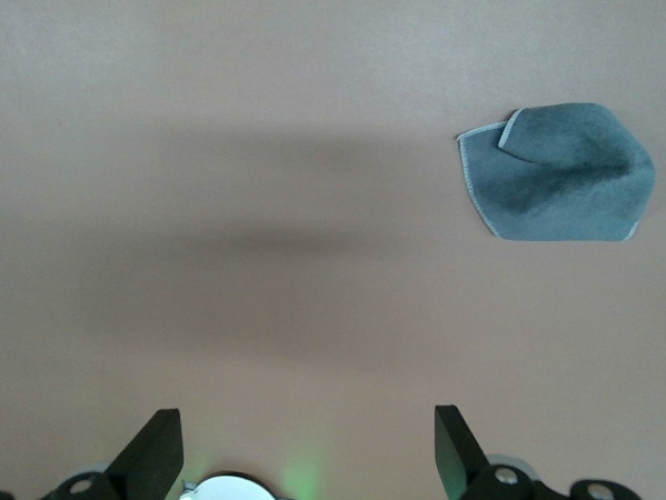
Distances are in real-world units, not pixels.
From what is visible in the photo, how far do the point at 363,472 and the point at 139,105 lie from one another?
58.9 cm

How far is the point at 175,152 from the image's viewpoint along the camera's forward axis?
1.673 ft

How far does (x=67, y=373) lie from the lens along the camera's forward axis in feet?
2.128

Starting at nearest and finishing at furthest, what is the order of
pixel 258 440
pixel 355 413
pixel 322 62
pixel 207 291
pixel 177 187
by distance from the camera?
pixel 322 62
pixel 177 187
pixel 207 291
pixel 355 413
pixel 258 440

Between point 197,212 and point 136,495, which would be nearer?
point 136,495

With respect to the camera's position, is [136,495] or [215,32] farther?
[215,32]

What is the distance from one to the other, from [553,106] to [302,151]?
0.263 meters

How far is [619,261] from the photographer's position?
19.24 inches

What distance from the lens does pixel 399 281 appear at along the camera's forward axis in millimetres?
530

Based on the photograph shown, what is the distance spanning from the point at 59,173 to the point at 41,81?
10.7 cm

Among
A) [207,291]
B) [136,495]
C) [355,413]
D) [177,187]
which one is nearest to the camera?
[136,495]

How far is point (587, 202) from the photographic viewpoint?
1.397 feet

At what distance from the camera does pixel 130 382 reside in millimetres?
639

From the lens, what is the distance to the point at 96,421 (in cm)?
67.5

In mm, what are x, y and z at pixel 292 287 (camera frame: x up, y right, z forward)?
(-48, -51, 550)

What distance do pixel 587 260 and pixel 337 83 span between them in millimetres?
349

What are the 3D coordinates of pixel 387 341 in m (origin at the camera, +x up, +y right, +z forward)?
(-0.120, 0.071, 0.561)

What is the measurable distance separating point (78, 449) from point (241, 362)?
1.158 feet

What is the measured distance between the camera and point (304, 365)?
58.9cm

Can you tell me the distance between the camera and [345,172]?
49.3cm

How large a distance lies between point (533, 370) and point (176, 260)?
48.4 cm

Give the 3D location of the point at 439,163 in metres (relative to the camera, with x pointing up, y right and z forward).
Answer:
(0.096, 0.119, 0.478)

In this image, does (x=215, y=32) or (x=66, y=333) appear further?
(x=66, y=333)
